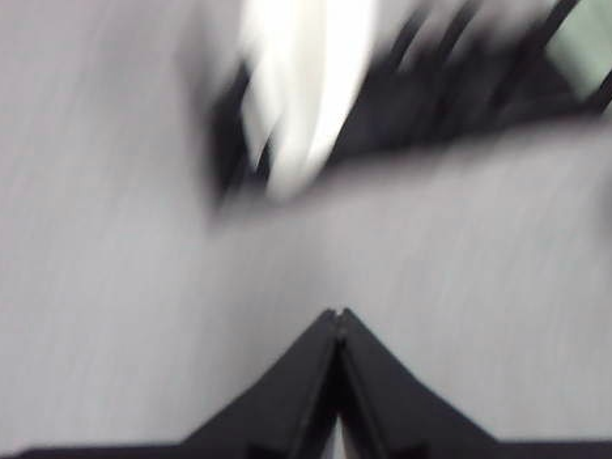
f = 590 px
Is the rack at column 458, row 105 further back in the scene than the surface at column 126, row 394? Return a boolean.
True
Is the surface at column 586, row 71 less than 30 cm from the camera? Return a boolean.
False
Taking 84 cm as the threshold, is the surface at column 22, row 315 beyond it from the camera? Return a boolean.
False
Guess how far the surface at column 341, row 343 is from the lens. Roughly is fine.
Approximately 11 cm.
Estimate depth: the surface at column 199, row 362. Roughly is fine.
Maybe 40 cm.
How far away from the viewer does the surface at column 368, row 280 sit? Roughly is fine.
Depth: 43 cm.
